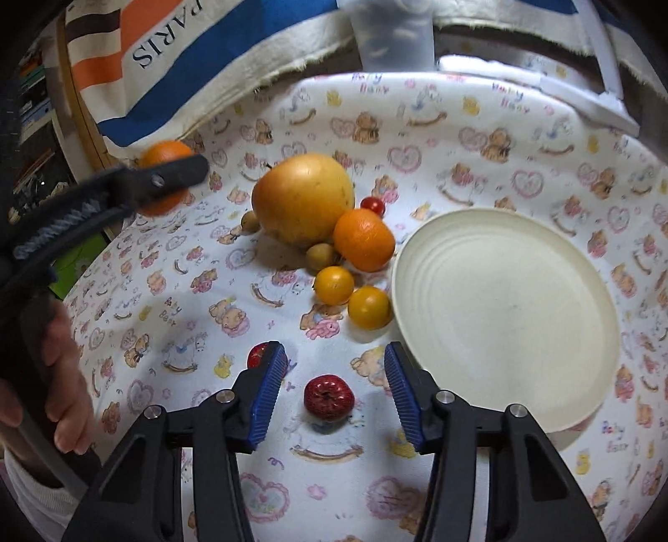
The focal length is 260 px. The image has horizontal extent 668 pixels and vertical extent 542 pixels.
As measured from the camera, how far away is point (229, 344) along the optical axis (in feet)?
0.591

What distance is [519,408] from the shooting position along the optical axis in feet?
0.207

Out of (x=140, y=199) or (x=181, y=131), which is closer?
(x=140, y=199)

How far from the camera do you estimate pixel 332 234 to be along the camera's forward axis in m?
0.207

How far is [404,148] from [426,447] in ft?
0.827

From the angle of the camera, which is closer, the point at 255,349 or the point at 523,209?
the point at 255,349

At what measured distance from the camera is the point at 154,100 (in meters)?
0.214

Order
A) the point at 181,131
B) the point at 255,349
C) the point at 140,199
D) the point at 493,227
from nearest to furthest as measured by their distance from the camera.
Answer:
the point at 140,199 < the point at 255,349 < the point at 493,227 < the point at 181,131

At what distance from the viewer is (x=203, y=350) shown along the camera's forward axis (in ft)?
0.587

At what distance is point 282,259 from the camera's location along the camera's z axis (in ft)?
0.775

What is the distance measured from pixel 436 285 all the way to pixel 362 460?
131 mm

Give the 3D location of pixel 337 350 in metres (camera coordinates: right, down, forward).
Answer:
(0.002, 0.046, 0.166)

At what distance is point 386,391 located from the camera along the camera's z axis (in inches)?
5.59

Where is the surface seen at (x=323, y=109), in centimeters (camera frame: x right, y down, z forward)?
(-1.1, -17.8, 22.3)

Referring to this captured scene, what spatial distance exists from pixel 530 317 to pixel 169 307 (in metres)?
0.315

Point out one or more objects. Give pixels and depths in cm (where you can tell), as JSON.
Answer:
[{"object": "cream plate", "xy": [504, 317], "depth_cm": 15.3}, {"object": "big yellow-orange grapefruit", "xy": [303, 199], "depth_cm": 18.1}, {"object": "dark red fruit", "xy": [329, 396], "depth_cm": 12.5}, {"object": "red cherry tomato", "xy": [372, 204]}]

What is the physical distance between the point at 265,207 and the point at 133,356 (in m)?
0.187

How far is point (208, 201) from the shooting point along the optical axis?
0.360m
